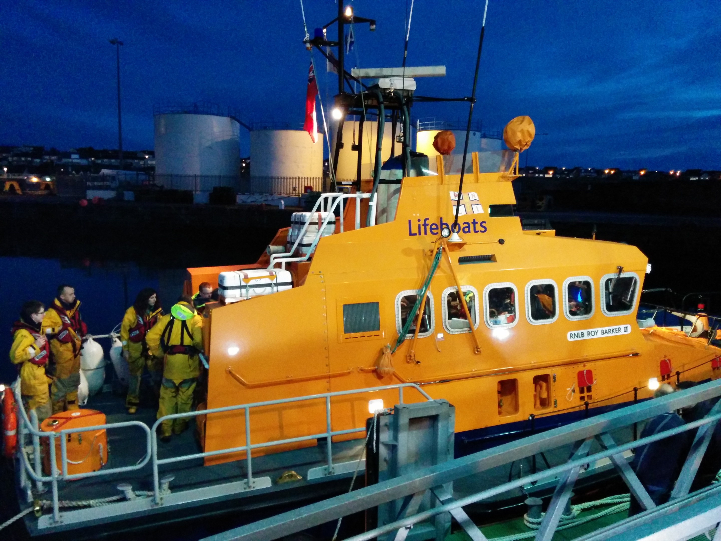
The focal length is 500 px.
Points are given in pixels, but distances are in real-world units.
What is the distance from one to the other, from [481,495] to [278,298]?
10.1 ft

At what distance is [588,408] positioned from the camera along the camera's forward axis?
5.50 m

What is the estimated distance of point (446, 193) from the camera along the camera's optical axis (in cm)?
538

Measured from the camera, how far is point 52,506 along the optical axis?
12.3 ft

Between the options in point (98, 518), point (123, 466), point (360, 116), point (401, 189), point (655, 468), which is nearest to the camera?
point (655, 468)

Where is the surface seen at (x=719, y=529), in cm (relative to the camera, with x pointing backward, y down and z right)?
(-192, 98, 137)

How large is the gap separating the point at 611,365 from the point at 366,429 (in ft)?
12.4

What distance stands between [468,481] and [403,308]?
5.57 feet

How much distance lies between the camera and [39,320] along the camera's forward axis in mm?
4777

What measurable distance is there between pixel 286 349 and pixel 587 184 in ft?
143

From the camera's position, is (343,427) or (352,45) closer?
(343,427)

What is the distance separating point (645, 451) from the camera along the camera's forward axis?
279cm

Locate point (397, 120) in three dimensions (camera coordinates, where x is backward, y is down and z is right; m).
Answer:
(-6.80, -2.03, 0.50)

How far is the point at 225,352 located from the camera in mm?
4535

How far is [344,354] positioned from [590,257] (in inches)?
117

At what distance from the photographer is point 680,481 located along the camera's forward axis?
7.63 ft

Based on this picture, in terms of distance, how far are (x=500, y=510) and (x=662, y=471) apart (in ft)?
6.20

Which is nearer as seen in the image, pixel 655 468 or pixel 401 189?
pixel 655 468

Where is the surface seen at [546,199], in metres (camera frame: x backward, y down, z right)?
(-37.69, -5.29, 13.91)

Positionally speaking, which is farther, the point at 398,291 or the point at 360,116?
the point at 360,116

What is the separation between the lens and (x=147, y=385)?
623 cm

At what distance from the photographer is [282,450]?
469 cm

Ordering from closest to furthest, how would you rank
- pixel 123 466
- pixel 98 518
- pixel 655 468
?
pixel 655 468 → pixel 98 518 → pixel 123 466
